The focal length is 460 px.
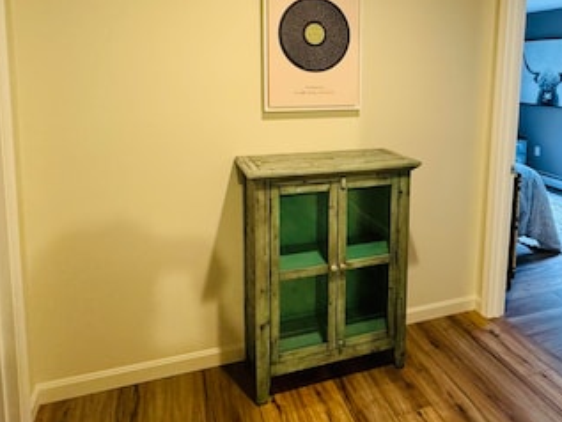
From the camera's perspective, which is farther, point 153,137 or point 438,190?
point 438,190

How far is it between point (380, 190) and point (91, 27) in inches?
54.5

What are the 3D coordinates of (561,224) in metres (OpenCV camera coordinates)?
(2.72, 0.13, 4.13)

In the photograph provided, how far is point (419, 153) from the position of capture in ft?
7.83

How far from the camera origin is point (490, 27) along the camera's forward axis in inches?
88.6

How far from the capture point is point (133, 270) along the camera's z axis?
222 centimetres

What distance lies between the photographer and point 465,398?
2100mm

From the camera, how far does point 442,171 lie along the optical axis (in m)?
2.46

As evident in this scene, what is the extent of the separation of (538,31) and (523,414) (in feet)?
17.2

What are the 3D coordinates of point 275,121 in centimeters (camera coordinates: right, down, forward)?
(-1, -44, 216)

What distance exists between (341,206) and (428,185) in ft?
2.45

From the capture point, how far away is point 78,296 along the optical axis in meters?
2.20

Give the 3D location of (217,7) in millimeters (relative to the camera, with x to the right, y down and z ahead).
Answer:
(-271, -894, 1946)

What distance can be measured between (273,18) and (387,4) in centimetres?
59

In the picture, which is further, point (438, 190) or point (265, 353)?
point (438, 190)

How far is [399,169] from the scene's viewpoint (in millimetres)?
1980

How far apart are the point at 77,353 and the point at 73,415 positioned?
23cm

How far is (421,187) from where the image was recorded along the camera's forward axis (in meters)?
2.46

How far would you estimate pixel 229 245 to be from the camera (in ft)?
7.48

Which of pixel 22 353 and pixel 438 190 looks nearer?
pixel 22 353

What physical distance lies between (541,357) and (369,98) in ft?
5.22
